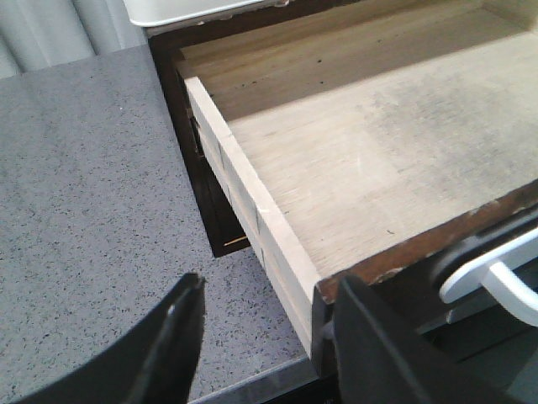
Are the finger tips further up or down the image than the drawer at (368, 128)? down
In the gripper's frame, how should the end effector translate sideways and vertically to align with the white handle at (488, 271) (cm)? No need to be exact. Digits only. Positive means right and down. [+9, +2]
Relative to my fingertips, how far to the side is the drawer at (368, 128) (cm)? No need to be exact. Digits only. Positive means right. +8
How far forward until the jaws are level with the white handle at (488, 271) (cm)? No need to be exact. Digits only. 5
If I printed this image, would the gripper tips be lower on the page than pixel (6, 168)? yes
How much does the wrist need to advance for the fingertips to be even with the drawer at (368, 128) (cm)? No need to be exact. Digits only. 20
